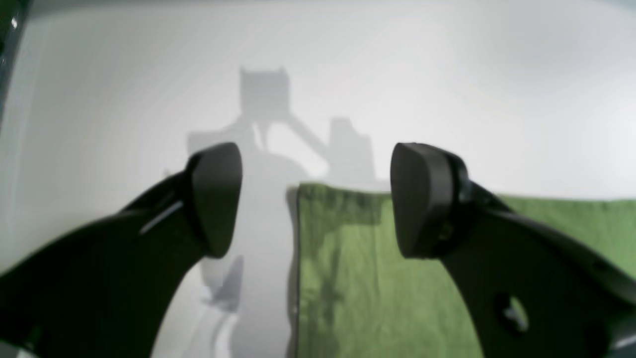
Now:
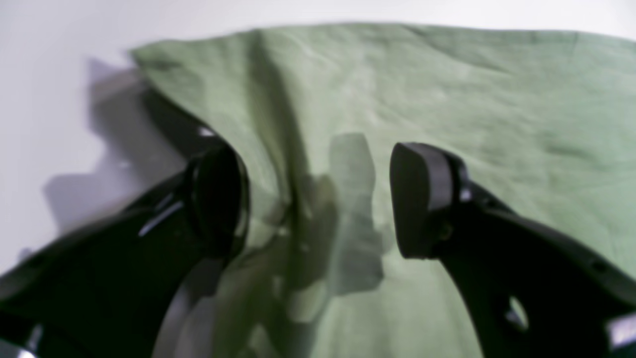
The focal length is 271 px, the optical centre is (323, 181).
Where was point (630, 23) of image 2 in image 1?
out of view
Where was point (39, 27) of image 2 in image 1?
[251, 174]
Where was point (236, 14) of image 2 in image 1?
[359, 173]
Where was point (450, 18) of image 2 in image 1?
[526, 183]
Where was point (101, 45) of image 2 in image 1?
[280, 187]
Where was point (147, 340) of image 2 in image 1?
on the gripper
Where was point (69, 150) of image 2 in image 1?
[255, 244]
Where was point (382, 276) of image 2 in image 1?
out of view
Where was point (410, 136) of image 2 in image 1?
hidden
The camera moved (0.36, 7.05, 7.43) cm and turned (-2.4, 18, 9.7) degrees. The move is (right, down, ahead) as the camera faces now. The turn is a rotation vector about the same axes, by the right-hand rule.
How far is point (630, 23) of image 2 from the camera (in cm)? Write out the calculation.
Match in image 1: out of view, so can't triangulate
Estimated depth ≈ 19.4 cm
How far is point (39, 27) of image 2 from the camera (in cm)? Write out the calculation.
Match in image 1: (251, 174)
Lens distortion: too large to triangulate
Estimated depth ≈ 11.9 cm
